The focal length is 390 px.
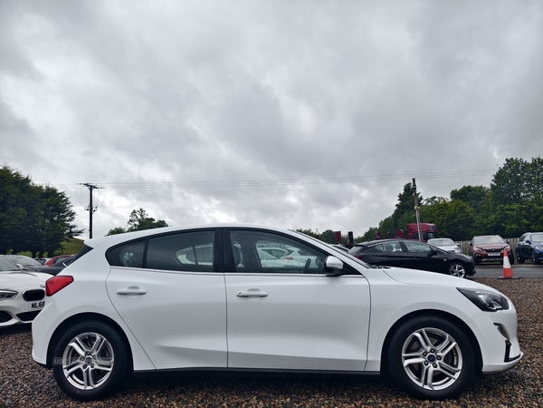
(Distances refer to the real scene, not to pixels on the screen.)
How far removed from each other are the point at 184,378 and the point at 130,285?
114 cm

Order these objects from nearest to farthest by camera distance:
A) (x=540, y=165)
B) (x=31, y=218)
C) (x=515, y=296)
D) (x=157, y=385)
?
1. (x=157, y=385)
2. (x=515, y=296)
3. (x=31, y=218)
4. (x=540, y=165)

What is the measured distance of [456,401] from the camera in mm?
3053

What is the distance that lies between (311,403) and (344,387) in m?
0.44

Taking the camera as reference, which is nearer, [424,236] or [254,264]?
[254,264]

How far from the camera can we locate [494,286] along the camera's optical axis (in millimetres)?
10016

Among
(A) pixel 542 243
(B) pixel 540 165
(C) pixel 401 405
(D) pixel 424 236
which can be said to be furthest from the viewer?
(B) pixel 540 165

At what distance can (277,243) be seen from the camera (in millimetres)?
3525

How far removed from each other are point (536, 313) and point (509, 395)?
4.01 m

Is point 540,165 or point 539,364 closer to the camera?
point 539,364

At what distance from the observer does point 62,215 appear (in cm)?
5247

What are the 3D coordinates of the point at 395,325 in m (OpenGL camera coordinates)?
(1.01, -0.98, -3.20)

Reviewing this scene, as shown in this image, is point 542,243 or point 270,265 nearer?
point 270,265

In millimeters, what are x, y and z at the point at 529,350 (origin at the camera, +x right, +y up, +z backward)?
(2832, -1602, -4309)

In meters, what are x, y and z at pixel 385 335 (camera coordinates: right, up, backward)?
(0.91, -1.05, -3.15)

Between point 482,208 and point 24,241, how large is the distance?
63804 mm

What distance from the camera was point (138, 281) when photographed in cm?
338

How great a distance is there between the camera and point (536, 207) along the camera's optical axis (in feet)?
169

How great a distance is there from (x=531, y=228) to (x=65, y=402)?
60222 millimetres

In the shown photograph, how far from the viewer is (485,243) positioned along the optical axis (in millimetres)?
19438

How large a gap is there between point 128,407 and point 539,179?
66.8m

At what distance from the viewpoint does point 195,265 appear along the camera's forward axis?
3453 mm

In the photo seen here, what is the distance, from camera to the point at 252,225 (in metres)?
3.65
